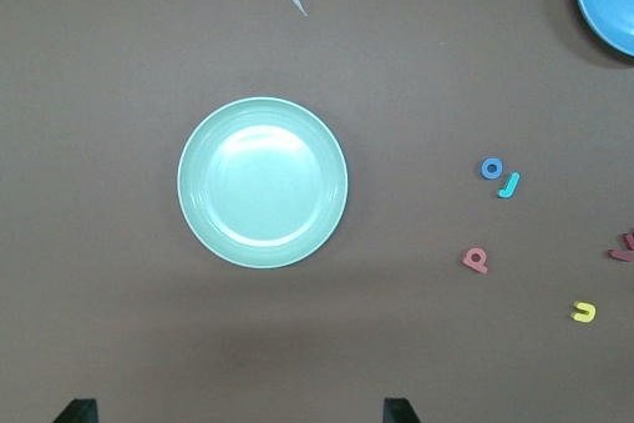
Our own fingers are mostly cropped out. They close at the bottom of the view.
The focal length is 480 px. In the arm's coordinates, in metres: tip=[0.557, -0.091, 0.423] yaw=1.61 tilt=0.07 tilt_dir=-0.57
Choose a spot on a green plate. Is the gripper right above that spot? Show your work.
Green plate: at (260, 182)
Going straight down, the gripper lands at: (278, 227)
Gap right in the picture ≈ -0.020 m
Gap up in the picture ≈ 0.054 m
Picture right, in the arm's axes = (cos(yaw), sin(yaw)) = (cos(1.61), sin(1.61)) = (-0.039, 0.999)
Picture up, in the arm's axes = (-sin(yaw), cos(yaw)) = (-0.999, -0.039)
Move = gap right * picture right + gap up * picture up = -0.020 * (-0.039, 0.999) + 0.054 * (-0.999, -0.039) = (-0.053, -0.022) m
Goal = tip + move = (0.557, -0.091) + (-0.053, -0.022) = (0.504, -0.113) m
Length of the move = sqrt((-0.053)^2 + (-0.022)^2) = 0.057 m
Lined up (within 0.02 m)? 0.057 >= 0.02, so no
